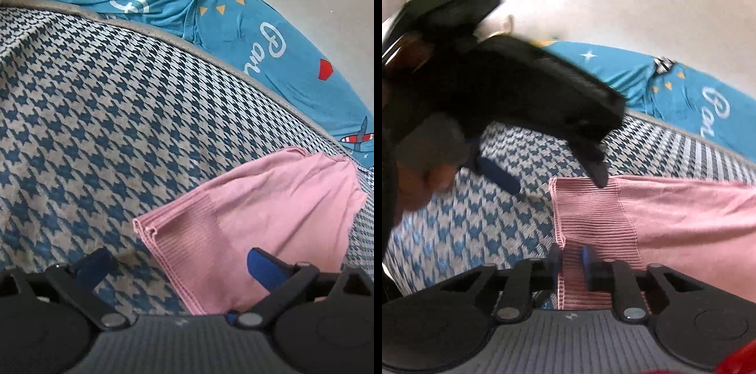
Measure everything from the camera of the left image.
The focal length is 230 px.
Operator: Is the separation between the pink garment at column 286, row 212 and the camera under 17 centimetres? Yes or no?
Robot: no
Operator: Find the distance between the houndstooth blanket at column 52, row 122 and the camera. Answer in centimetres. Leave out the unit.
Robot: 18.2
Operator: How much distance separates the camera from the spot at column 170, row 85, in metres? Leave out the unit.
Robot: 0.289
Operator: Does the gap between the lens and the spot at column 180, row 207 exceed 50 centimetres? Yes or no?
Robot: no
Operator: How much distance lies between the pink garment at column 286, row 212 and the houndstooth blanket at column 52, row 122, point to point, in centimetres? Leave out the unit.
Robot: 27.3
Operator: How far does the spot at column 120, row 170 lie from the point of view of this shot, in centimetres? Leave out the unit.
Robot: 19.8
